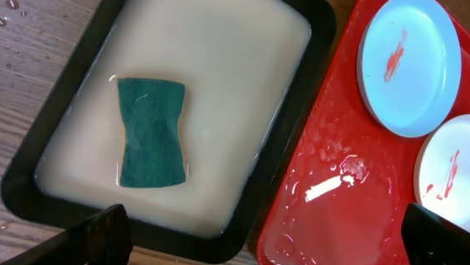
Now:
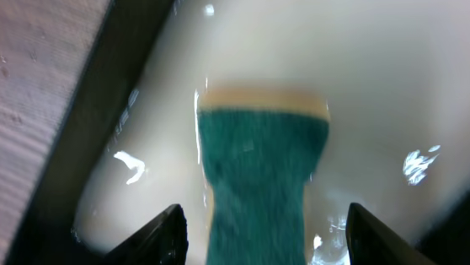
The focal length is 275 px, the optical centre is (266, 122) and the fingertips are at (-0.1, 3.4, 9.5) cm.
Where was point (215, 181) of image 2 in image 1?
[127, 120]
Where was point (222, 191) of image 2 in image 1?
[131, 126]
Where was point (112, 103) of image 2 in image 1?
[66, 95]
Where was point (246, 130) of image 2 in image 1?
[143, 86]
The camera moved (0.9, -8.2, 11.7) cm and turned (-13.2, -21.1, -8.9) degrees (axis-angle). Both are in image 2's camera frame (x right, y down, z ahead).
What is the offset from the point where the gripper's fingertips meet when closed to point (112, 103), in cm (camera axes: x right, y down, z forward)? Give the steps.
Same point in image 1: (66, 95)
Lens distortion: small
Without the rotation = (66, 95) rotated by (13.2, 21.1, 8.9) degrees = (196, 18)
Parallax in y = 18 - 103 = -85 px
Pixels from centre = 18 - 122 = -104 px
Depth = (focal length × move down - pixels from centre × move ahead) / parallax = (275 × (-8.2) - (-104) × 11.7) / (-85) = (-2255 - (-1216.8)) / (-85) = -1038.2 / (-85) = 12.2 cm
Right of the camera = (x - centre x) × depth / focal length = (112 - 266) × 12.2 / 275 = -6.8 cm
Down from the camera = (y - centre y) × depth / focal length = (103 - 122) × 12.2 / 275 = -0.8 cm
From the fingertips = (right, down, depth) - fingertips = (-6.8, -0.8, 12.2) - (-0.1, 3.4, 9.5) = (-6.7, -4.2, 2.7) cm
Between the fingers? no
